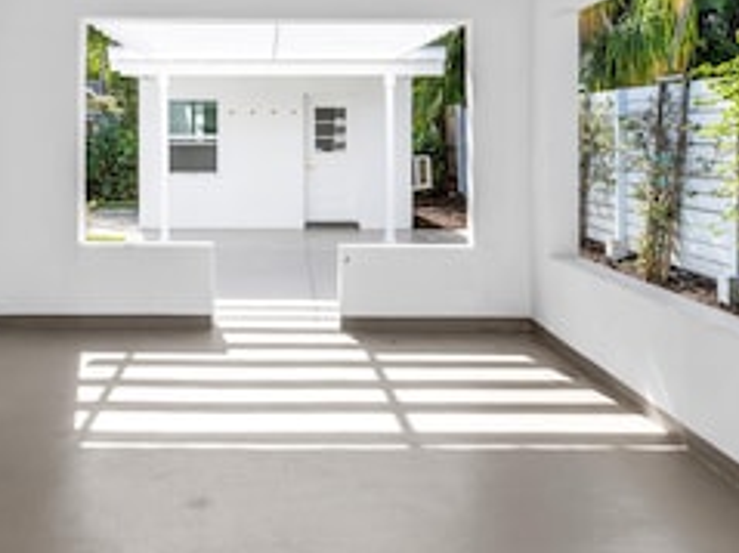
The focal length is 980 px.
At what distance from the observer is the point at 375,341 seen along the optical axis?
25.3 ft

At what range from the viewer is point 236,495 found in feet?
14.5

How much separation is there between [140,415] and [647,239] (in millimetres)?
3866

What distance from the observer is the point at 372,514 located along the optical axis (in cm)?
427

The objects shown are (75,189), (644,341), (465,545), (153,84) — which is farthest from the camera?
(153,84)

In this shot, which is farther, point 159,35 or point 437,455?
point 159,35

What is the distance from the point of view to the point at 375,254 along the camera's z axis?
813cm

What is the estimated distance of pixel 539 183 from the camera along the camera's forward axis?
306 inches

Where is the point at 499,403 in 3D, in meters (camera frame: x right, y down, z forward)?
(0.75, 0.73, 6.06)

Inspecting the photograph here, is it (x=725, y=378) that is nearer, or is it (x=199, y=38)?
(x=725, y=378)

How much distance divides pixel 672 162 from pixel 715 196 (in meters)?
0.57

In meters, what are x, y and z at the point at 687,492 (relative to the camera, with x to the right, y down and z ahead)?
(1.39, 0.94, 4.68)

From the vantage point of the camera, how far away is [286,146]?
1577cm

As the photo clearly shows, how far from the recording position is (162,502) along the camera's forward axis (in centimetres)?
431

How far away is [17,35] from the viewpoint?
757 centimetres

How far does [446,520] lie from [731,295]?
2841 mm

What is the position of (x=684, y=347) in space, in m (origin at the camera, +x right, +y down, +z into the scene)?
(1.60, 0.34, 5.30)

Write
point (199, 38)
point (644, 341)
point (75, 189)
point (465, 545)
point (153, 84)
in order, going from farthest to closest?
point (153, 84), point (199, 38), point (75, 189), point (644, 341), point (465, 545)

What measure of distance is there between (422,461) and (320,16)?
166 inches

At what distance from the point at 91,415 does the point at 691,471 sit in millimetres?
3164

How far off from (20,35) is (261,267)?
469cm

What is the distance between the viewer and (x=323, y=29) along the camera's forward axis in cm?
897

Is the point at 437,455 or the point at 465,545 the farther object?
the point at 437,455
